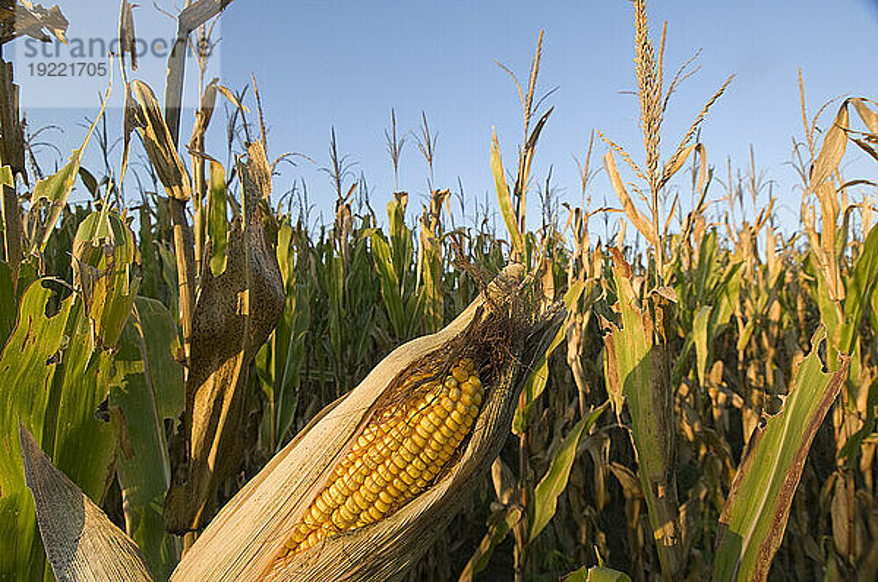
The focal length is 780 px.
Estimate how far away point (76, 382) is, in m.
0.559
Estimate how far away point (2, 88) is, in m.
0.531
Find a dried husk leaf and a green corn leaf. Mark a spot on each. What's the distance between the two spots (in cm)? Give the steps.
Dried husk leaf: at (226, 353), depth: about 58.2 cm
Green corn leaf: at (59, 189), depth: about 76.3 cm
Offset in the image plane: about 25.6 cm
Depth offset = 76.3 - 58.2 = 18.1 cm
Distance = sqrt(offset in the image plane^2 + depth offset^2) = sqrt(25.6^2 + 18.1^2) = 31.4 cm
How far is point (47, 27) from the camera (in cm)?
55.2
